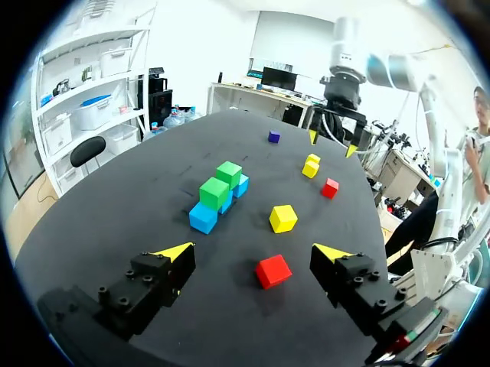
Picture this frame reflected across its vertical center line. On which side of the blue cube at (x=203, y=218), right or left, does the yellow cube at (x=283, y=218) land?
left
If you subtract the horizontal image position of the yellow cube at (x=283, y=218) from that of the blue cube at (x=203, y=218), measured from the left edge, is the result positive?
no
